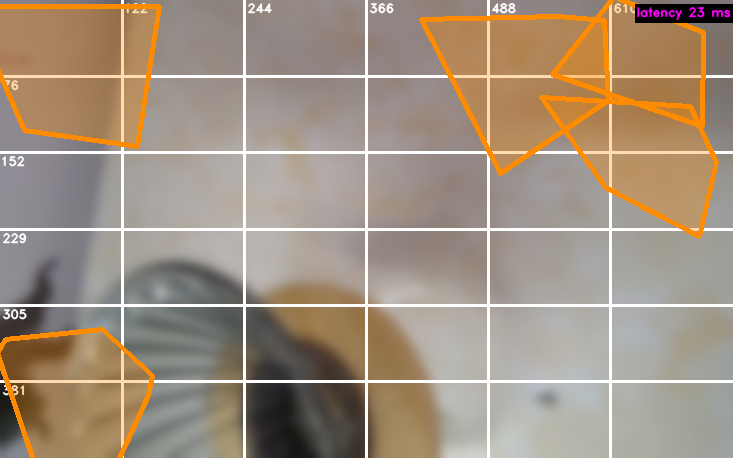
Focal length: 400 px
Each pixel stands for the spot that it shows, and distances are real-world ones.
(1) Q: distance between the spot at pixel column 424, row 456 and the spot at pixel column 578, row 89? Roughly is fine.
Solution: 20 centimetres.
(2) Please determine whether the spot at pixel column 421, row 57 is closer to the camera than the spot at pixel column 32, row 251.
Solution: Yes.
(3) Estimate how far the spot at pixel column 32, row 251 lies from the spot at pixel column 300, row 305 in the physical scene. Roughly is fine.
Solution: 54 centimetres.
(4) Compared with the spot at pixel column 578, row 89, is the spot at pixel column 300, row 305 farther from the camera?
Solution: No.
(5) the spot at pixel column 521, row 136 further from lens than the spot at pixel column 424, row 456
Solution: Yes.
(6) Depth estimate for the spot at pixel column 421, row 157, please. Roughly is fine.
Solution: 27 centimetres.
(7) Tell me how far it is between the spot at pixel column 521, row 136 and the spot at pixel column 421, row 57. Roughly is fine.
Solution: 9 centimetres.
